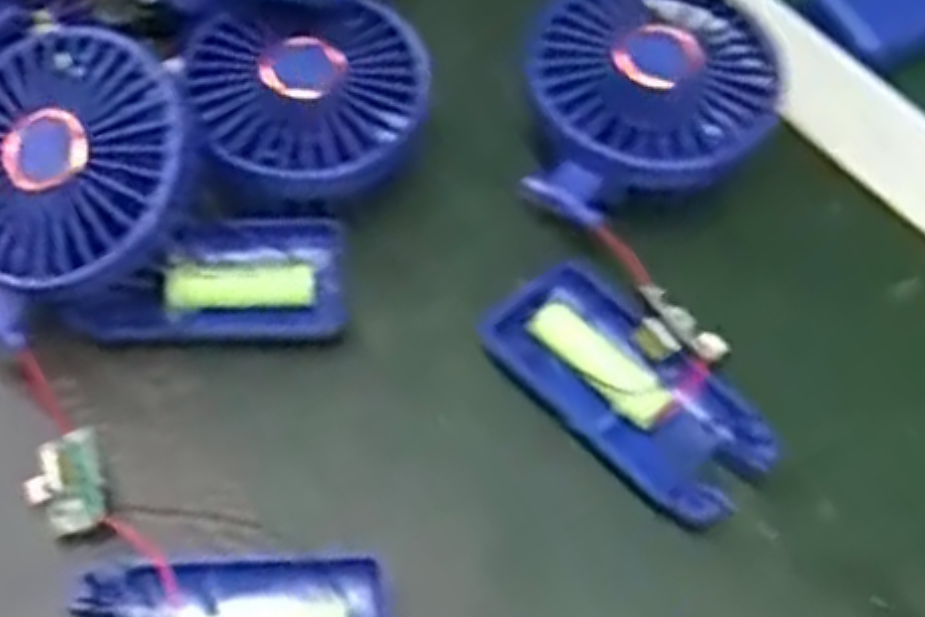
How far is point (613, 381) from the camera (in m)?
0.426
